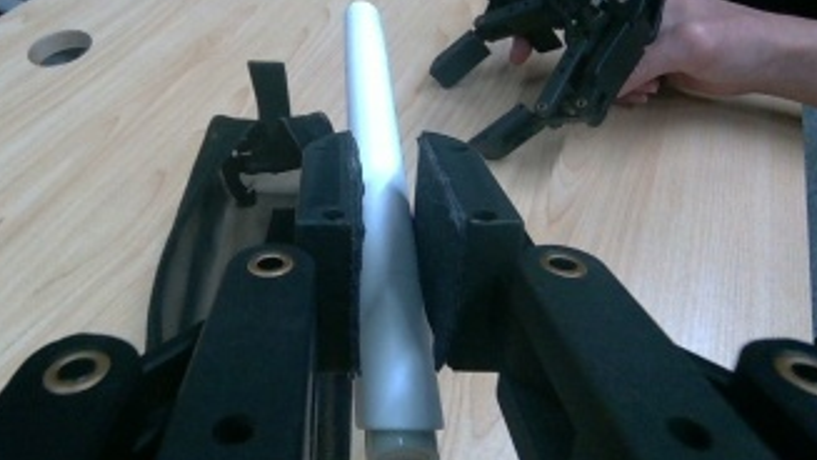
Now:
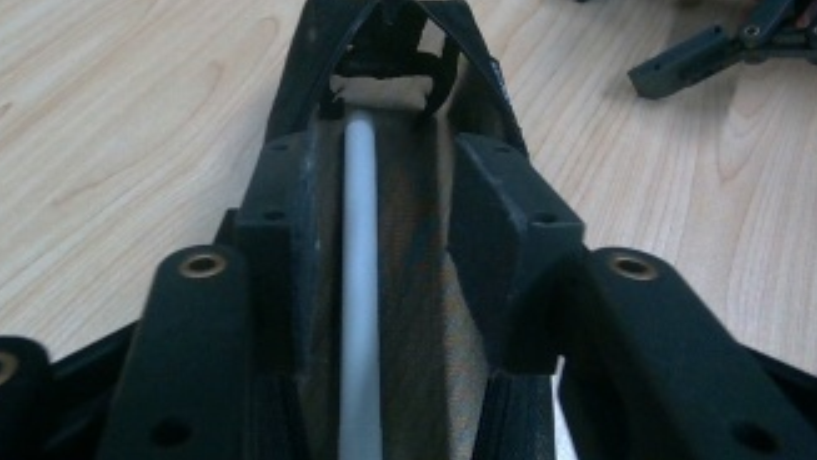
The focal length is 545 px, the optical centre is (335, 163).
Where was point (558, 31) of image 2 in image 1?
[431, 114]
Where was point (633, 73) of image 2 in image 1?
[475, 147]
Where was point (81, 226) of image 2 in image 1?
[55, 306]
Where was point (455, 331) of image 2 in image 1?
hidden
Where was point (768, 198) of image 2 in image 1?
[584, 233]
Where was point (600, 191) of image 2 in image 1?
hidden
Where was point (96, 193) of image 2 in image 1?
[67, 281]
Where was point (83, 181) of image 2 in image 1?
[57, 272]
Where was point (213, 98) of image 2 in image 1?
[157, 199]
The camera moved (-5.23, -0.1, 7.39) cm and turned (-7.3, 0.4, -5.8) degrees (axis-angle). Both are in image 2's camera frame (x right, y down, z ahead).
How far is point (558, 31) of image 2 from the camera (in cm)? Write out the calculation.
In image 1: (431, 114)
Lens distortion: small
Without the rotation = (431, 114) rotated by (7.3, -0.4, 5.8) degrees = (437, 53)
Parallax in x = 437 - 558 = -121 px
Pixels from centre = 437 - 335 = 102 px
Depth = (focal length * move right - pixels from centre * move ahead) / parallax = (545 * (-5.23) - 102 * 7.39) / (-121) = (-2850.35 - 753.78) / (-121) = -3604.13 / (-121) = 29.8 cm
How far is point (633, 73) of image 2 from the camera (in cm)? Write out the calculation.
In image 1: (475, 147)
Lens distortion: small
Without the rotation = (475, 147) rotated by (7.3, -0.4, 5.8) degrees = (477, 91)
Parallax in x = 477 - 633 = -156 px
Pixels from centre = 477 - 335 = 142 px
Depth = (focal length * move right - pixels from centre * move ahead) / parallax = (545 * (-5.23) - 142 * 7.39) / (-156) = (-2850.35 - 1049.38) / (-156) = -3899.73 / (-156) = 25.0 cm
